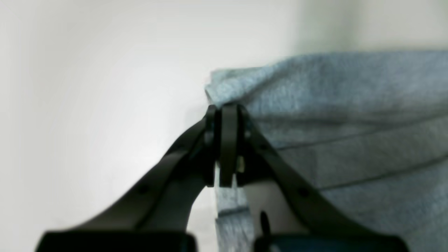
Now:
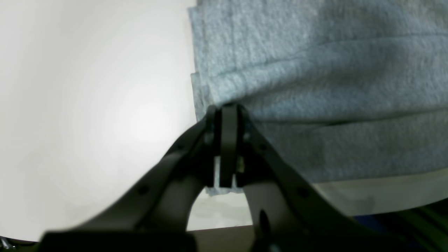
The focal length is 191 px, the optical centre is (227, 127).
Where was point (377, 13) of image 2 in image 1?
[361, 172]
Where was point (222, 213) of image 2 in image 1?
out of view
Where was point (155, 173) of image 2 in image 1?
on the gripper
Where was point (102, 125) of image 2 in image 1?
out of view
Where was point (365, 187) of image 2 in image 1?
out of view
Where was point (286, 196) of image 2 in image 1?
on the gripper
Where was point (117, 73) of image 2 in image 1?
hidden
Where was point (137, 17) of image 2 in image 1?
hidden
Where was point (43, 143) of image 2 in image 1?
out of view
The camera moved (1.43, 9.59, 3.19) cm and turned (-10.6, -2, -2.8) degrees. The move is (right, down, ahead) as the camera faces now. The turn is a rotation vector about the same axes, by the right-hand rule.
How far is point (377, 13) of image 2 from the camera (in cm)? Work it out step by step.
In image 1: (361, 172)
Lens distortion: small
Corrected for the turn = (361, 172) rotated by (10.6, 2, 2.8) degrees = (366, 143)
Parallax in y = 143 - 13 = 130 px
Pixels from centre = 143 - 127 = 16 px
Depth = (focal length · move down - pixels from centre · move ahead) / parallax = (191 · 9.59 - 16 · 3.19) / 130 = (1831.69 - 51.04) / 130 = 1780.65 / 130 = 13.7 cm
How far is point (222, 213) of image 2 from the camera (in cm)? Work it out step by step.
In image 1: out of view, so can't triangulate
Depth ≈ 18.4 cm
